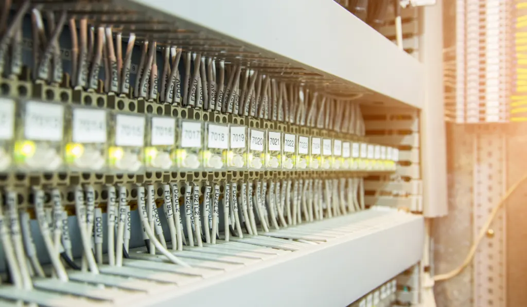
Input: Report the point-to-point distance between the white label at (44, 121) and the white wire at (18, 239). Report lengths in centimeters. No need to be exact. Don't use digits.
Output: Eight centimetres.
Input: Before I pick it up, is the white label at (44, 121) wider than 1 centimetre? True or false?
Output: True.
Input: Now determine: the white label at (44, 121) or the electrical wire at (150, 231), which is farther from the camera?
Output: The electrical wire.
